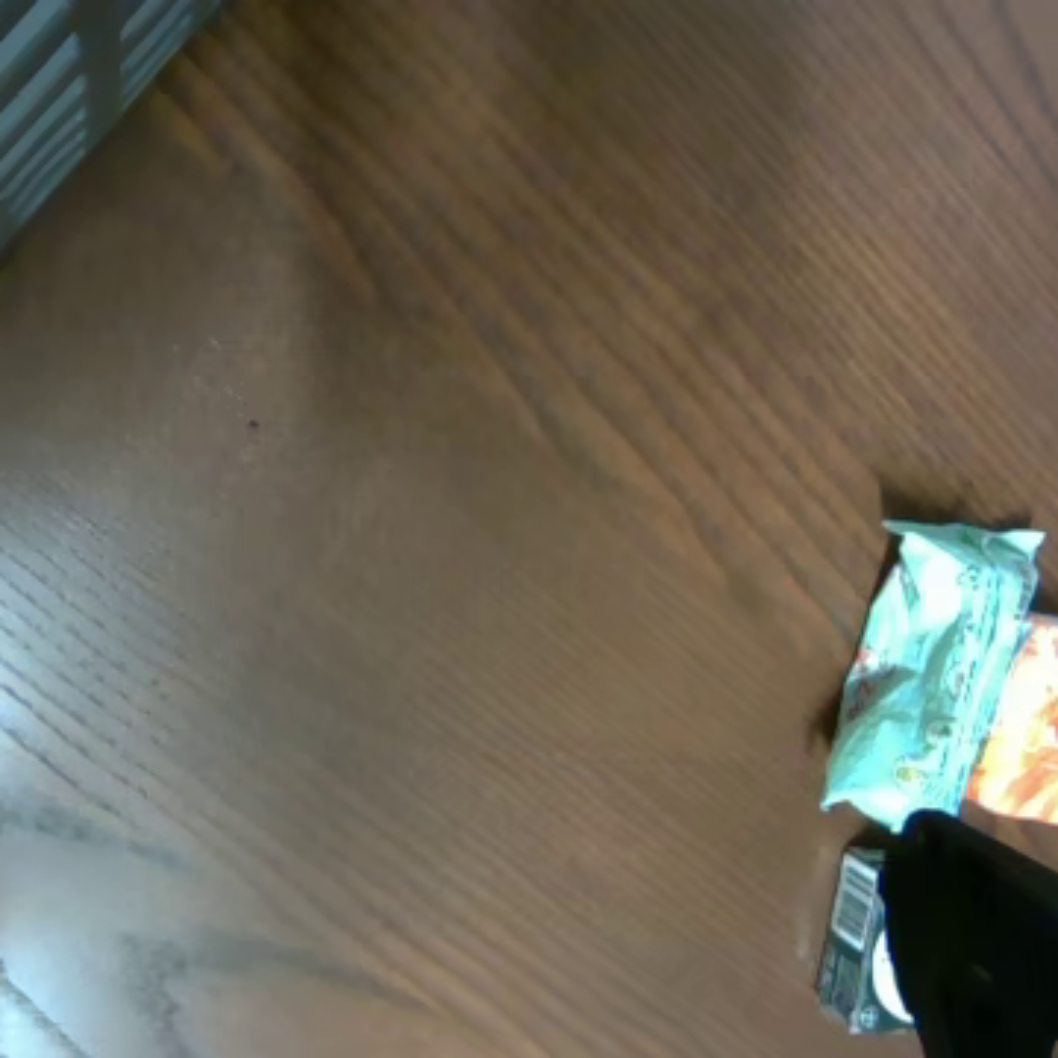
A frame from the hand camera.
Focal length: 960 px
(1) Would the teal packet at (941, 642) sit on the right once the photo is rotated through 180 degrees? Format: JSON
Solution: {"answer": "no"}
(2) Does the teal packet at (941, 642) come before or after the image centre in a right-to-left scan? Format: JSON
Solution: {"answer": "before"}
